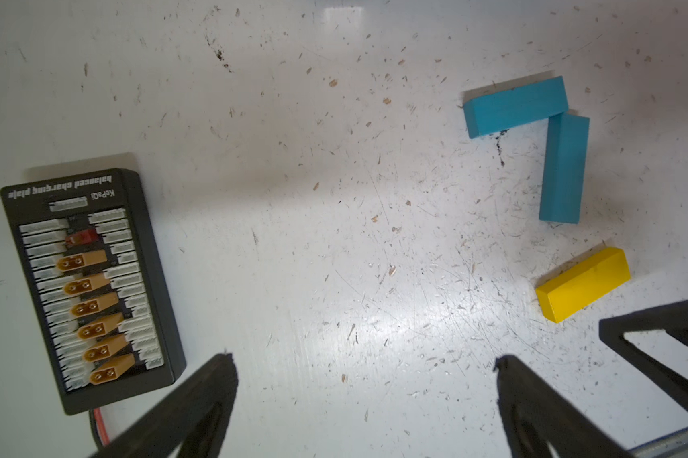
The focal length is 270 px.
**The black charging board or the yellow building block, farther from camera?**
The yellow building block

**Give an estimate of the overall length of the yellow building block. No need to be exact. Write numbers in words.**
Four inches

